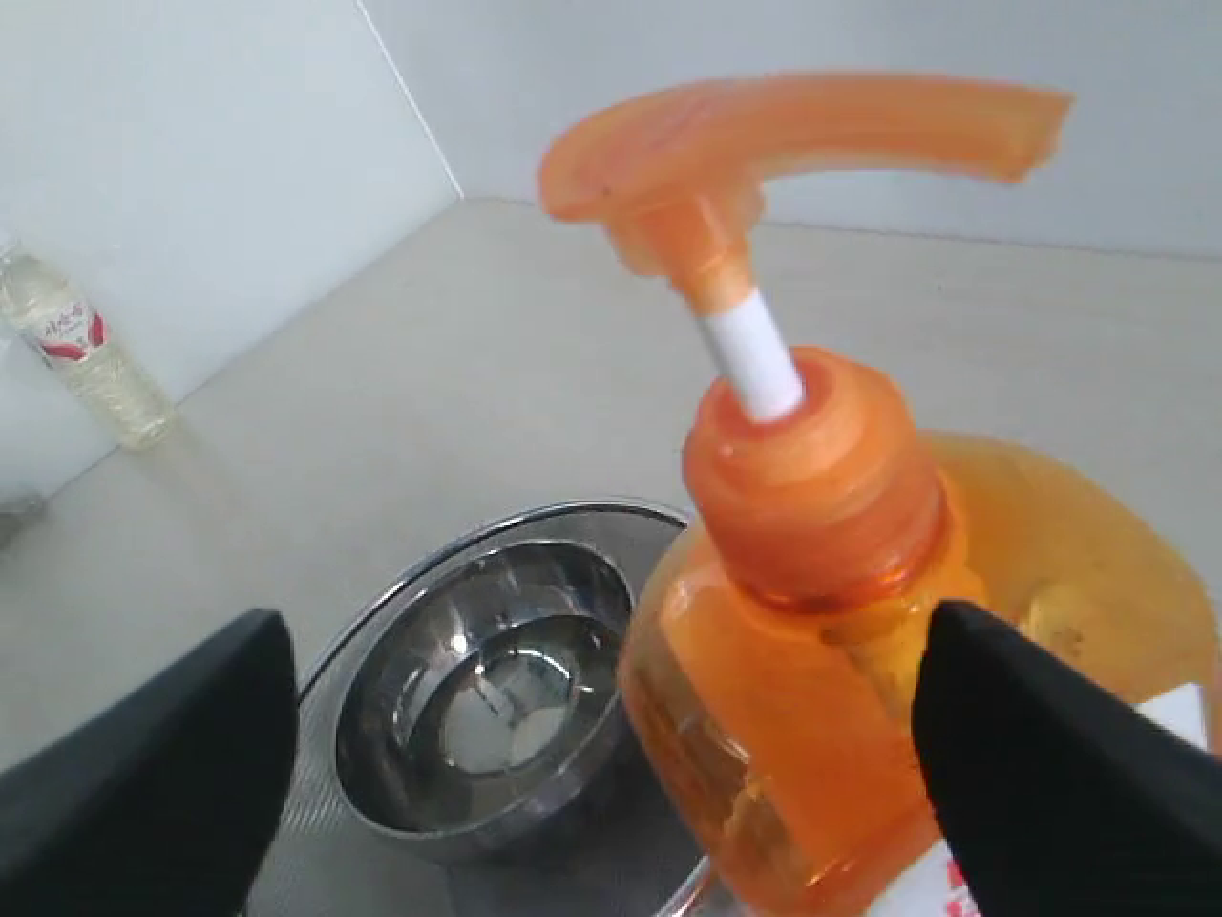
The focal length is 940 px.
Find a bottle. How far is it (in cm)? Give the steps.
Position in the image: (48, 314)
Edge pixels: (48, 365), (100, 317)
Span in the image = sqrt((100 - 48)^2 + (365 - 317)^2) = 71 px
True span: about 6.3 cm
Depth = focal length * true span / span in the image = 940 * 6.3 / 71 = 83.4 cm
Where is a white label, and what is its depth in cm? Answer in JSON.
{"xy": [930, 889], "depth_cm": 14.2}
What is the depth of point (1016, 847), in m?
0.094
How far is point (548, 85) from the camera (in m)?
0.869
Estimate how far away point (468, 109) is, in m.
1.008
